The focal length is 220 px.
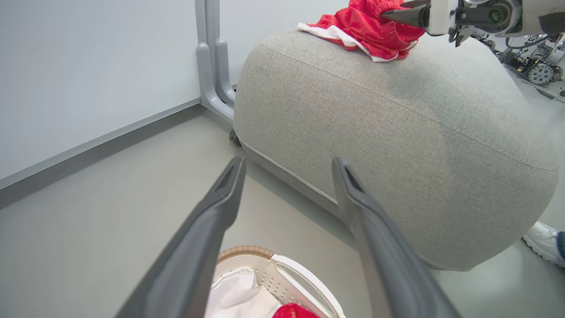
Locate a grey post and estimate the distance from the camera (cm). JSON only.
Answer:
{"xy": [208, 66], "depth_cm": 61.7}

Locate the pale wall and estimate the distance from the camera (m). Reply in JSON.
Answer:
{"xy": [88, 66], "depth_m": 0.400}

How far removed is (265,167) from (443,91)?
0.37m

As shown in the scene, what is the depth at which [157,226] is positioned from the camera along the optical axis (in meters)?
0.43

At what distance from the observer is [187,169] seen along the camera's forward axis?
552mm

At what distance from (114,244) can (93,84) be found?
320 mm

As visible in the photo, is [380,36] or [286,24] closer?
[380,36]

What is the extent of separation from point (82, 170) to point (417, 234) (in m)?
0.71

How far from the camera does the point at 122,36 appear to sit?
42.3 cm

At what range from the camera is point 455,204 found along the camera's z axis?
29.7 cm

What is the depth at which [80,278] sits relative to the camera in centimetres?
34.3

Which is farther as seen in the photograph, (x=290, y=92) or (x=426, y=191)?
(x=290, y=92)

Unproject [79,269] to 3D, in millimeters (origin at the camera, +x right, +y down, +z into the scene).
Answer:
(-355, 208, 352)

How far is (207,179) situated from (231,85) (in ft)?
1.24

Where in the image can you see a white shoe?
(544,240)

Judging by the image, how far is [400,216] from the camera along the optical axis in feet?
1.15

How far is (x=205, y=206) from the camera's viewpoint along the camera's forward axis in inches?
2.95

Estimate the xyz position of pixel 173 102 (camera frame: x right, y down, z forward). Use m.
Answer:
(-0.308, -0.136, 0.599)

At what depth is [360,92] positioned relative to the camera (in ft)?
1.07

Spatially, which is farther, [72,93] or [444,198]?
[72,93]
